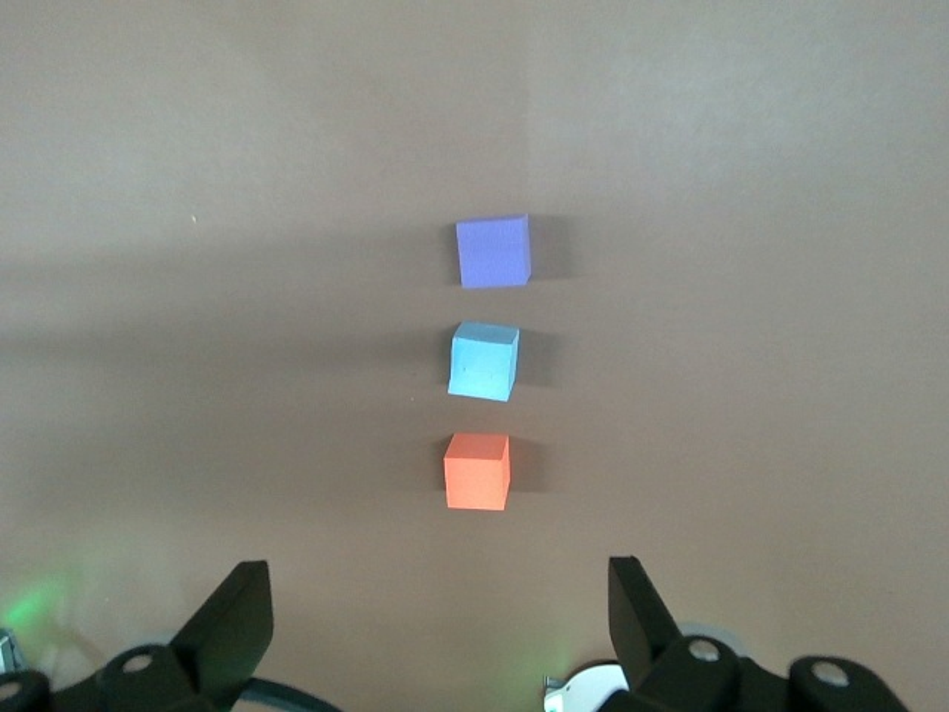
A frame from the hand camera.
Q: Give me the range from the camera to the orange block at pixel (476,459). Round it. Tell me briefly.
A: Measured from the camera, the orange block at pixel (476,459) is 0.60m away.
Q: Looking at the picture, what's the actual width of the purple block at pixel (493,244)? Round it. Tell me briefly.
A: The true width of the purple block at pixel (493,244) is 0.06m.
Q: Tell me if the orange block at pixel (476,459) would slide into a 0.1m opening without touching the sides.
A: yep
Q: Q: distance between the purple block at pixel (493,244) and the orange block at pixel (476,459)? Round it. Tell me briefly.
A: The purple block at pixel (493,244) and the orange block at pixel (476,459) are 0.22m apart.
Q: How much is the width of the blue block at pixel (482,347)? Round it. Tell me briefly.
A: The true width of the blue block at pixel (482,347) is 0.06m.
